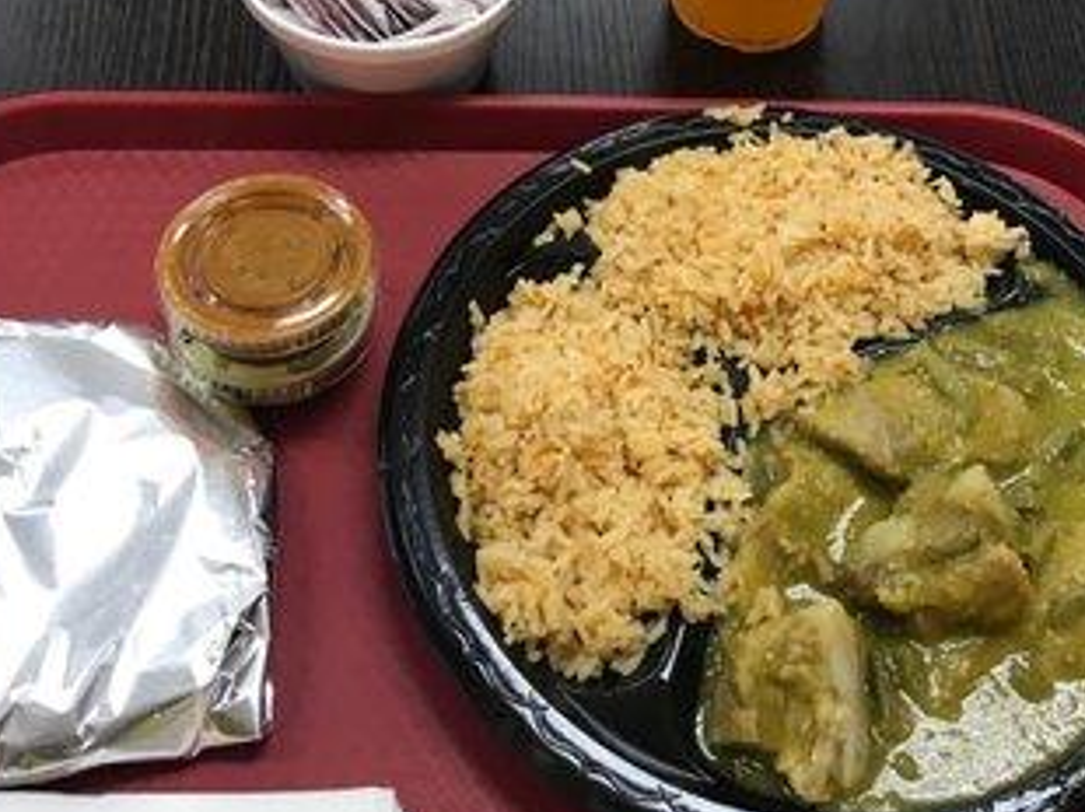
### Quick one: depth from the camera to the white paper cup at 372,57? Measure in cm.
68.7

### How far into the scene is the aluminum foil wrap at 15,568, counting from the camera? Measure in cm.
59.0

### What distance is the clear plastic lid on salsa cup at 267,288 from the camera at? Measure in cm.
62.9

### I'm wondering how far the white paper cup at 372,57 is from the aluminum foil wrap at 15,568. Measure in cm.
19.9

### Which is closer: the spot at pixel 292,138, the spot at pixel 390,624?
spot at pixel 390,624

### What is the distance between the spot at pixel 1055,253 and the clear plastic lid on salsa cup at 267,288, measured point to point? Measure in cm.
25.2

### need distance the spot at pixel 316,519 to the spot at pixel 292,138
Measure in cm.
14.9

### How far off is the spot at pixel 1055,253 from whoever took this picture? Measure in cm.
67.9

